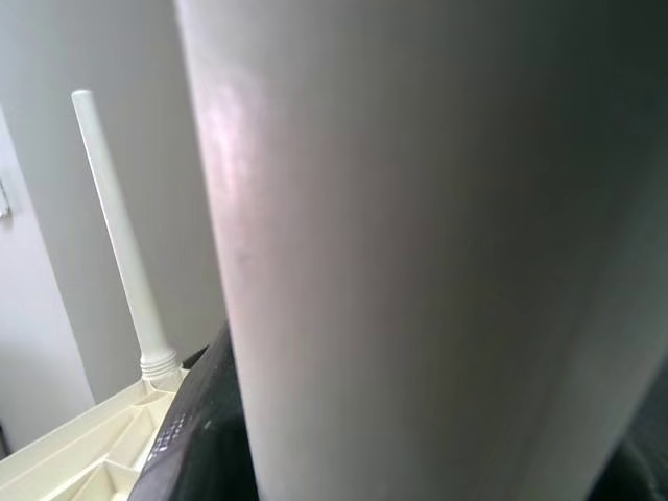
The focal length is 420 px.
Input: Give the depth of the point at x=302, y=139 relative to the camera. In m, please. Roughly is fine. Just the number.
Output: 0.05
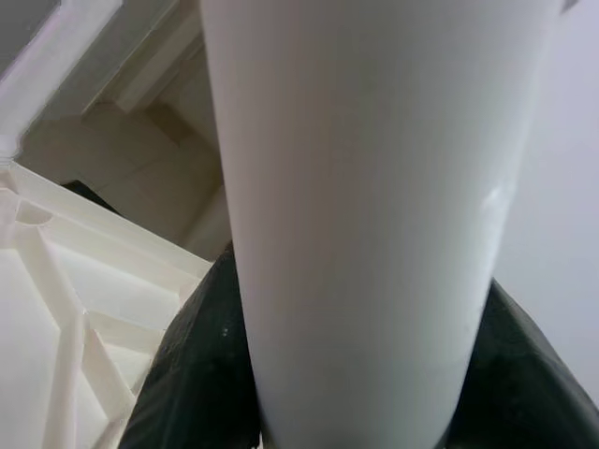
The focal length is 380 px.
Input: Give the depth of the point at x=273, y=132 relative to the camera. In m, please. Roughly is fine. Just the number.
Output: 0.05
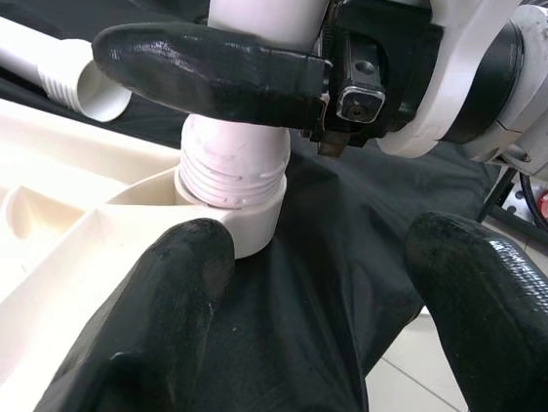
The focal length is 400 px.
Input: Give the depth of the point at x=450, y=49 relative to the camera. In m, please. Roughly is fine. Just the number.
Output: 0.11
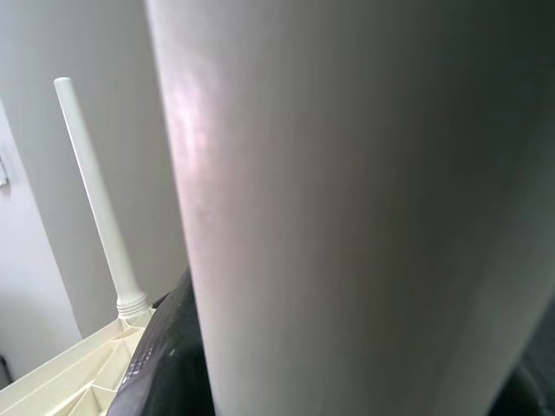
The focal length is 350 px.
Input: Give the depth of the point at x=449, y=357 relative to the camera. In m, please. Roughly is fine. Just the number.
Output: 0.06
